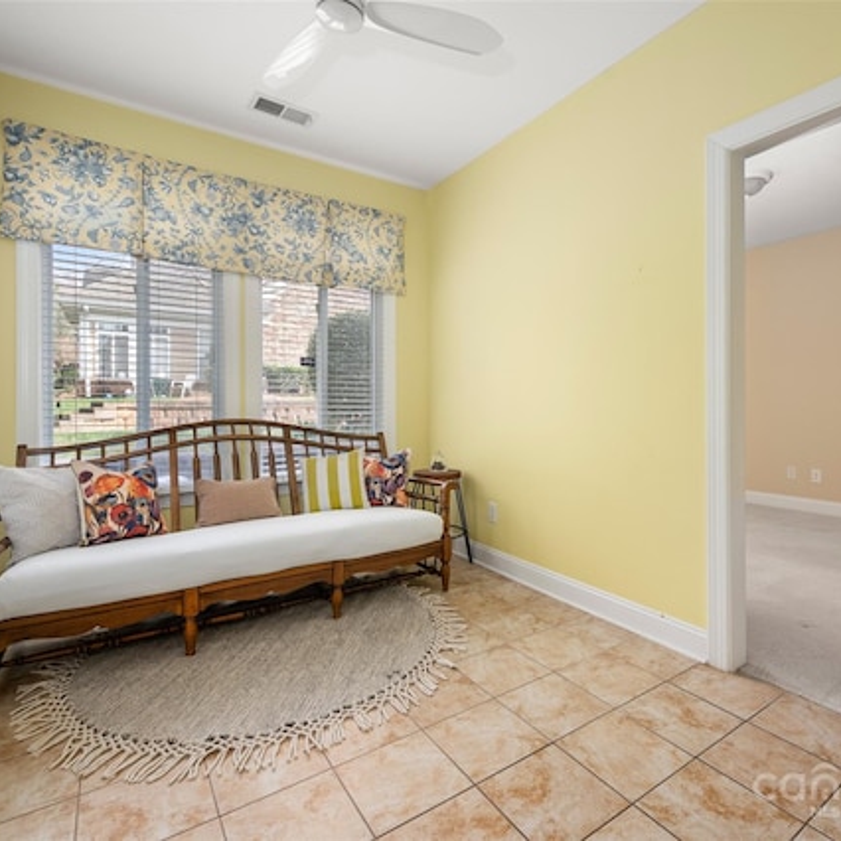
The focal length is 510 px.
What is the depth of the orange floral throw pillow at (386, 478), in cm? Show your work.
Edges: (403, 450), (403, 506)
Physical span ≈ 35.2 cm
Apparent span = 506 - 450 = 56 px
Depth = focal length · physical span / apparent span = 510 · 35.2 / 56 = 320.6 cm
